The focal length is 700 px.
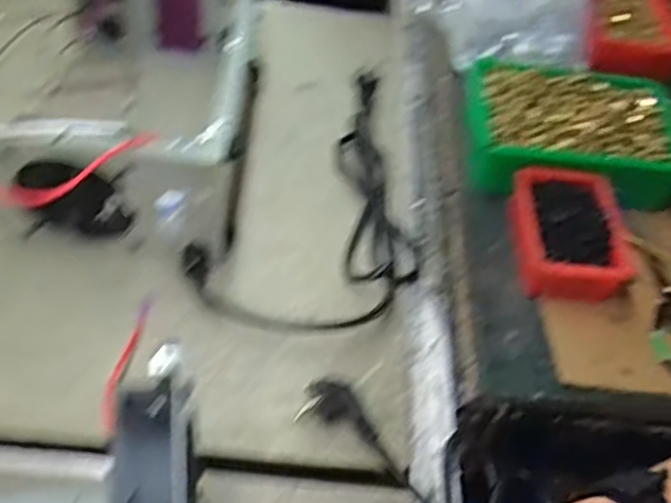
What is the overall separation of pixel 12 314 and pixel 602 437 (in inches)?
22.63

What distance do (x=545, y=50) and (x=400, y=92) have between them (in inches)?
9.67

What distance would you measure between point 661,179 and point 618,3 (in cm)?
43.4

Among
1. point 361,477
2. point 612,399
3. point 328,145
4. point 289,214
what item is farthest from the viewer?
point 328,145

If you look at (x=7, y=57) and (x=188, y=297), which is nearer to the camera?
(x=188, y=297)

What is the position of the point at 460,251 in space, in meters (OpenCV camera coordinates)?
(0.138, -0.001, 0.779)

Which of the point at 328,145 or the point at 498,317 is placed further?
the point at 328,145

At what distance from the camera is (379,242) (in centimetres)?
77.7

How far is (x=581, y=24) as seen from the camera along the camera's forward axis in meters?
1.03

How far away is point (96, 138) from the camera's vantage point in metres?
0.61

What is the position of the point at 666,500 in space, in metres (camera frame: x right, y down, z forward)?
(0.153, 0.115, 0.327)

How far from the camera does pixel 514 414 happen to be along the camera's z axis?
0.66 m

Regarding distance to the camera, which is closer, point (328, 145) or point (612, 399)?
point (612, 399)

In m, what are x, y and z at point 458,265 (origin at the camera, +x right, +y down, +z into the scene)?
(0.134, 0.016, 0.769)

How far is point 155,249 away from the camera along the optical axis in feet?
2.28

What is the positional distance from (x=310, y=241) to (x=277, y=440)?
0.22m

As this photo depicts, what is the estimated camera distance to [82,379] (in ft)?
2.05

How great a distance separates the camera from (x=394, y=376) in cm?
67.1

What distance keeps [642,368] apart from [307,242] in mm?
357

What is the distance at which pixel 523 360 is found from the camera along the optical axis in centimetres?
68.0

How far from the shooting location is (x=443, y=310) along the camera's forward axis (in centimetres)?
72.7

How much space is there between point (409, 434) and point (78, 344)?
0.31 metres

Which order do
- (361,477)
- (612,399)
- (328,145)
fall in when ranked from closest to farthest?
(361,477) < (612,399) < (328,145)
